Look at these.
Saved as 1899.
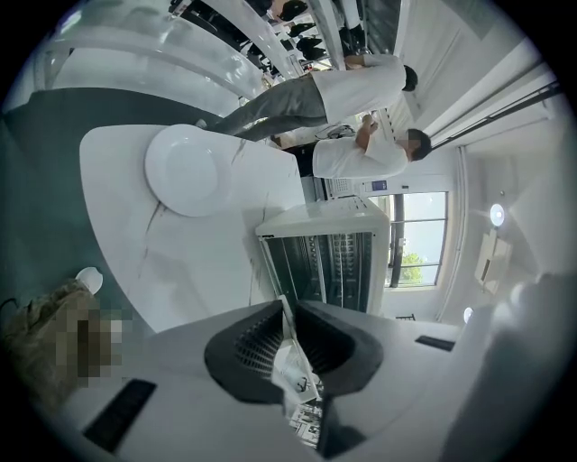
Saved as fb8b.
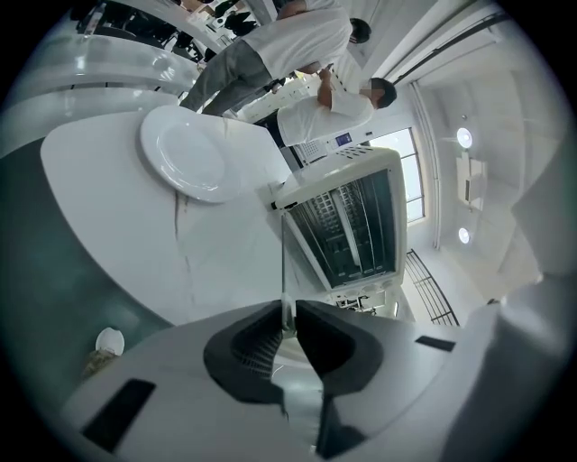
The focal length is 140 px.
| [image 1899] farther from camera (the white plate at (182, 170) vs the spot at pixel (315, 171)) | the spot at pixel (315, 171) |
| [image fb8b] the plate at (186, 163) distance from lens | 12.1 cm |
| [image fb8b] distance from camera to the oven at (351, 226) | 31.4 cm |
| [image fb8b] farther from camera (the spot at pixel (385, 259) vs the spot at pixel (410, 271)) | the spot at pixel (410, 271) |
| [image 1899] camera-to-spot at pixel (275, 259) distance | 32.2 cm |
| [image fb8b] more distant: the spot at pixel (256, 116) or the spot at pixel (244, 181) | the spot at pixel (256, 116) |
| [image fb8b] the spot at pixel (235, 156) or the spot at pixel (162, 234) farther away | the spot at pixel (235, 156) |
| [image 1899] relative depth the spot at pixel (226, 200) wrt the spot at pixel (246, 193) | -6.6 cm |
